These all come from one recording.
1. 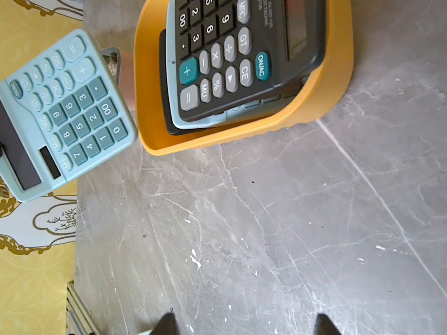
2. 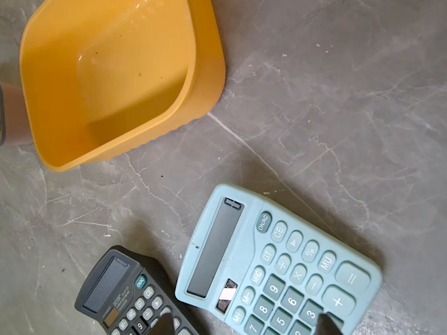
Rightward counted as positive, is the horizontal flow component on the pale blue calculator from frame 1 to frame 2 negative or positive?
positive
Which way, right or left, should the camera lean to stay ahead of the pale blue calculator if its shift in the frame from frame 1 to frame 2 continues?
right
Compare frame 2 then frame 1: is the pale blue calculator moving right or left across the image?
left
